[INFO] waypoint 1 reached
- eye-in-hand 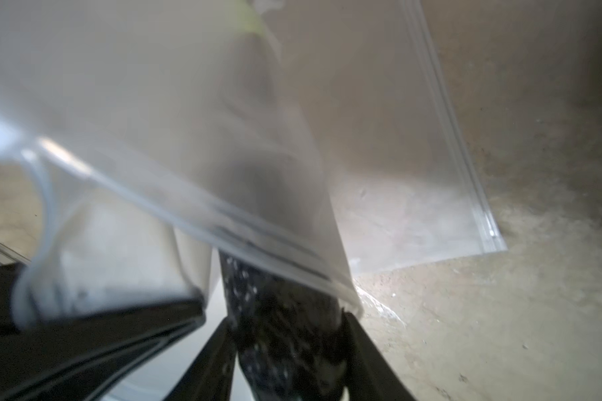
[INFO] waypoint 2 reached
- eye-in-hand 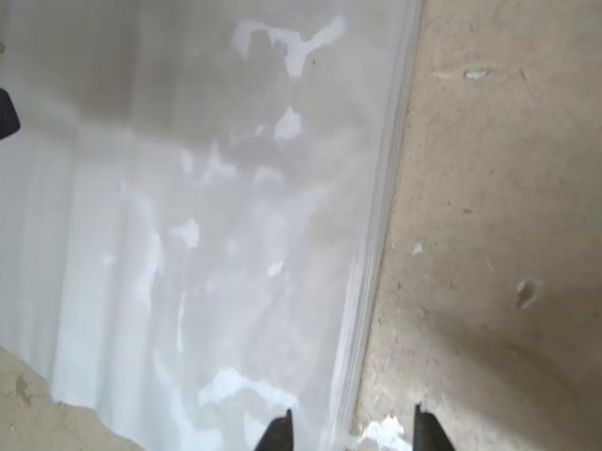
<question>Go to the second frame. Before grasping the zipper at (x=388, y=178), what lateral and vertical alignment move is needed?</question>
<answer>In the wrist camera view, aligning the jaws with the zipper at (x=388, y=178) takes a move of 1.4 centimetres to the right and 3.8 centimetres up.</answer>
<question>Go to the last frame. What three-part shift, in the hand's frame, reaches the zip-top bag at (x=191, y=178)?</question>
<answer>Getting the fingertips onto the zip-top bag at (x=191, y=178) requires moving 8.1 centimetres to the left, 2.1 centimetres up and 11.7 centimetres forward.</answer>
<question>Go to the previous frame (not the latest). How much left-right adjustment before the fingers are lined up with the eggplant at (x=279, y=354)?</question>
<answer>The lateral move that lines the hand up with the eggplant at (x=279, y=354) is 0.3 centimetres to the left.</answer>
